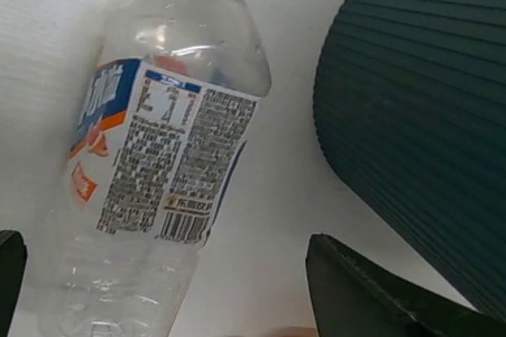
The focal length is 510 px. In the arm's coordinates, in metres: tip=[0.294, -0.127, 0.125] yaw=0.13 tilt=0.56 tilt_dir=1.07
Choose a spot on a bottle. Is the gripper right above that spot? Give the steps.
Bottle: at (180, 82)
Where the gripper would land: (118, 173)
Gap right in the picture: about 0.024 m
Gap up in the picture: about 0.033 m
Picture right, in the arm's axes = (cos(yaw), sin(yaw)) = (cos(0.13), sin(0.13)) = (0.992, 0.130)
Picture up, in the arm's axes = (-sin(yaw), cos(yaw)) = (-0.130, 0.992)
Move = gap right * picture right + gap up * picture up = 0.024 * (0.992, 0.130) + 0.033 * (-0.130, 0.992) = (0.020, 0.036) m
Goal = tip + move = (0.294, -0.127) + (0.020, 0.036) = (0.314, -0.091) m
Length of the move = sqrt(0.020^2 + 0.036^2) = 0.041 m
Lined up (within 0.02 m)? 0.041 >= 0.02, so no
